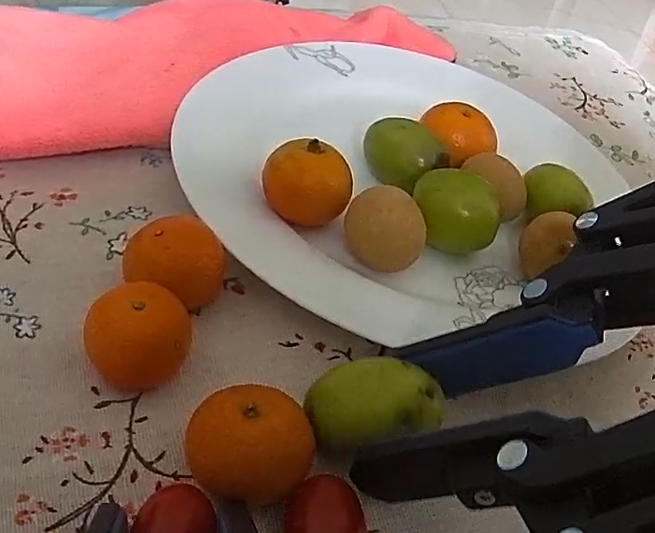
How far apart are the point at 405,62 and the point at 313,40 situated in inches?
1.91

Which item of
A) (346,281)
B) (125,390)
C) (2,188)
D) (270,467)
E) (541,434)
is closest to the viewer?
(541,434)

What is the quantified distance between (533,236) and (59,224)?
0.170 metres

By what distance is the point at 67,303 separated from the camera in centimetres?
21.0

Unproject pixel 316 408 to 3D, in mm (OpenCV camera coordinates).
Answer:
(-3, 37, 181)

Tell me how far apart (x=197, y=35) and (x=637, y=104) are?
0.983ft

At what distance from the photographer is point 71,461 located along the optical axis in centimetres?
17.0

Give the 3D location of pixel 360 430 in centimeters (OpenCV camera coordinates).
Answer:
(0.9, 4.1, 17.5)

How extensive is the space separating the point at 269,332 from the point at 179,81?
128mm

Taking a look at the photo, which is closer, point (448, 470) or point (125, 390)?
point (448, 470)

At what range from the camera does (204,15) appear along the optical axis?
0.330 meters

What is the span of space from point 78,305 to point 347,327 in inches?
3.33

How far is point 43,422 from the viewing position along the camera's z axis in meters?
0.176

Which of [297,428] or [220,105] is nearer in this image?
[297,428]

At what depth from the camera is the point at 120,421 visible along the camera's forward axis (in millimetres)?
183

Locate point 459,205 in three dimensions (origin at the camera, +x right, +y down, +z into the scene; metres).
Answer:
(0.047, -0.022, 0.242)

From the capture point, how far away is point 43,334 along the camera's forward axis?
0.650 ft

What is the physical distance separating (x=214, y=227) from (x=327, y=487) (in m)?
0.097

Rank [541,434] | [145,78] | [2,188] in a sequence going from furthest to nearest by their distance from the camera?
[145,78]
[2,188]
[541,434]

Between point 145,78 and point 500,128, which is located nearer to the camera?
point 145,78

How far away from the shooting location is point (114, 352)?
0.178 meters

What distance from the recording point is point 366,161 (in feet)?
0.958

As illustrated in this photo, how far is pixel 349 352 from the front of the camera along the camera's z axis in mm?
218
